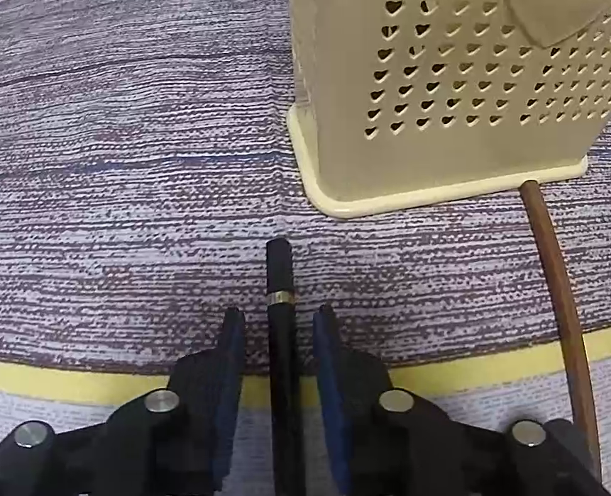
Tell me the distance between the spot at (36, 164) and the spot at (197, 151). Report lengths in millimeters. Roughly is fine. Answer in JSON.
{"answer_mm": 77}
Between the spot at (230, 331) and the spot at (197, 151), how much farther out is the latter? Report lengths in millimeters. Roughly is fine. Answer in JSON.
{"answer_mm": 60}
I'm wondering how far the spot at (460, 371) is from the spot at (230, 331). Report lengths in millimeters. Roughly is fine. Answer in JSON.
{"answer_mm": 71}
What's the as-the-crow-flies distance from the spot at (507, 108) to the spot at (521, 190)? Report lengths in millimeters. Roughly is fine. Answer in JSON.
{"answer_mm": 48}
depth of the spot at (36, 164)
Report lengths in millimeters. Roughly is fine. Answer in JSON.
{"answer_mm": 165}
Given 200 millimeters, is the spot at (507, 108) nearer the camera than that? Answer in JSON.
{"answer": true}
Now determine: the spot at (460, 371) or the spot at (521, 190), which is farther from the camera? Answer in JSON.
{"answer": "spot at (521, 190)"}
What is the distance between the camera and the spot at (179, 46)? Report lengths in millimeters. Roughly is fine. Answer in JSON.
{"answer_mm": 210}
